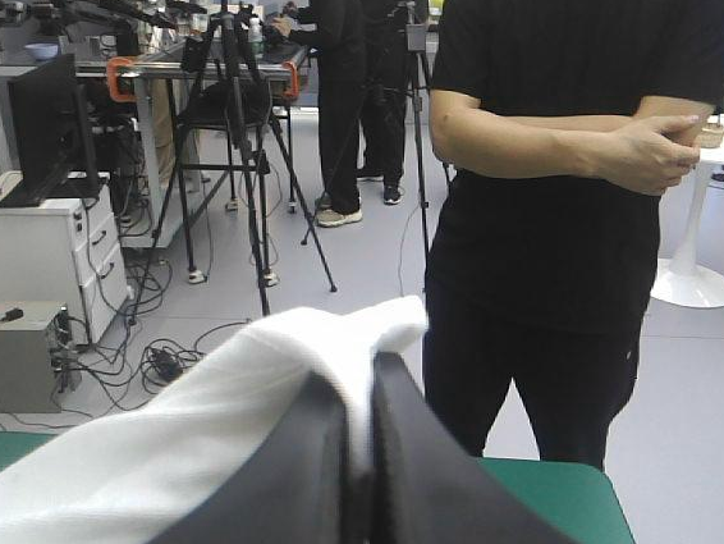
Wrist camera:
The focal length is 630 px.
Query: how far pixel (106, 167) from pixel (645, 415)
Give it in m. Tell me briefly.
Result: The distance is about 2.5 meters.
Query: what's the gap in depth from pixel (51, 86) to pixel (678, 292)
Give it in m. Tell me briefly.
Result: My estimate is 0.7 meters.
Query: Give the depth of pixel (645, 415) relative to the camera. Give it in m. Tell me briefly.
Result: The camera is 2.2 meters from pixel (645, 415).
